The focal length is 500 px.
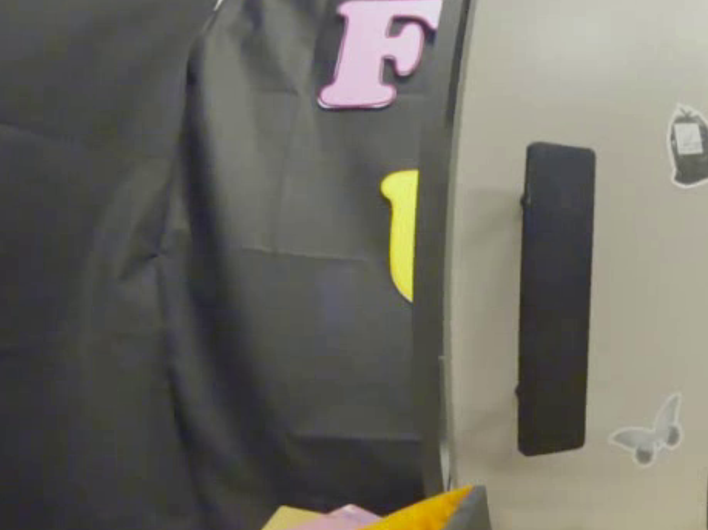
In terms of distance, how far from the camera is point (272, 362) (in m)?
1.000

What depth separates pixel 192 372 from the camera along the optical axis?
1.027 meters

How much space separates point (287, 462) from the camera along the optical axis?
983 mm

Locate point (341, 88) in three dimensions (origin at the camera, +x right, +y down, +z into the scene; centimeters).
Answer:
(-5.5, -44.6, 108.3)

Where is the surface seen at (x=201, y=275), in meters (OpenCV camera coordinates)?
(-0.340, 0.029, 1.046)

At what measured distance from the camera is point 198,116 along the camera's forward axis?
1093 millimetres

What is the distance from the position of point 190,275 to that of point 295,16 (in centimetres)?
75.0

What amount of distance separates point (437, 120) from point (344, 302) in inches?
27.68

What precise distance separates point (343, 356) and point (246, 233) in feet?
1.136

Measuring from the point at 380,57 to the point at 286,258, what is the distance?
551 mm

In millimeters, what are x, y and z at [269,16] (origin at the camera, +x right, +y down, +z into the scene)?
(-295, -702, 1159)

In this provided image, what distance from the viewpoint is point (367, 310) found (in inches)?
38.71

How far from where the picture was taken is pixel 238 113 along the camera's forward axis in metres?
1.098

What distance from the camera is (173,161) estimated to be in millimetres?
1092

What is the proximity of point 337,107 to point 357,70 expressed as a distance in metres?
0.114

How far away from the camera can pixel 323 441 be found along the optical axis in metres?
0.968

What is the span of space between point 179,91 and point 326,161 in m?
0.441

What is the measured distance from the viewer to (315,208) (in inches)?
40.88
